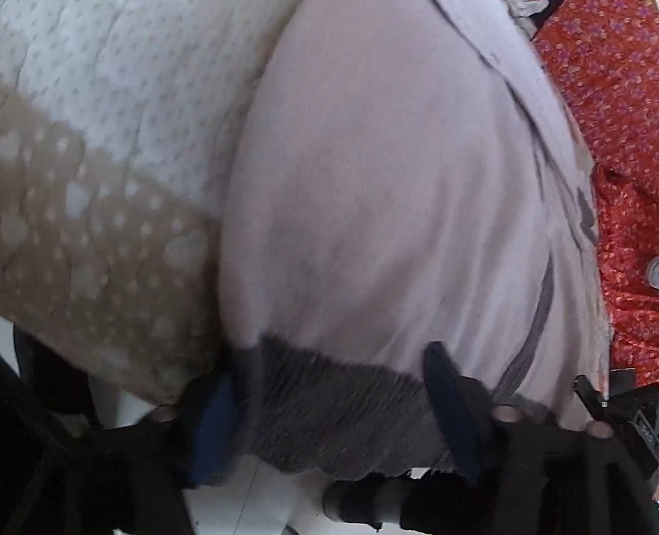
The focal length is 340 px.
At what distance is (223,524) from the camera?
1.552 ft

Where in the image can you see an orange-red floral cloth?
(629, 123)

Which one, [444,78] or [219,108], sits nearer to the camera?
[219,108]

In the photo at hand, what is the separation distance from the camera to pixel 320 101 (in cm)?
10.2

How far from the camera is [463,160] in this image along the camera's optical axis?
5.96 inches

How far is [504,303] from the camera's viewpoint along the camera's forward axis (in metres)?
0.168

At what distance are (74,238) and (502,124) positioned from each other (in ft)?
0.777

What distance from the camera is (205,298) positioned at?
0.306ft

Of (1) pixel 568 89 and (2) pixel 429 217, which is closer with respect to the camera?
(2) pixel 429 217

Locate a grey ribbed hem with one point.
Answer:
(340, 412)

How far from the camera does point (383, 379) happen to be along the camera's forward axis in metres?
0.124

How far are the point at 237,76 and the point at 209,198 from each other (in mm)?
38

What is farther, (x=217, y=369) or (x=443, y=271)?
(x=443, y=271)

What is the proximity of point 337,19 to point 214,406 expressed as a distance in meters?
0.142

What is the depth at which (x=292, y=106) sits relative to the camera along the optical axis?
0.316 ft

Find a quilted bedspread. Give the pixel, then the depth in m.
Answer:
[84, 74], 0.056 m

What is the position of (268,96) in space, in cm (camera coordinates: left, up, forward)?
(1.8, 5.1, 8.9)

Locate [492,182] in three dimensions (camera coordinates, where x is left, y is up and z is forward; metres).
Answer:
(-0.090, 0.047, 0.166)

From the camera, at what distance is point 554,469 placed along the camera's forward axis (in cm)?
5.4

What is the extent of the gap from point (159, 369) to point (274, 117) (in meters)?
0.090
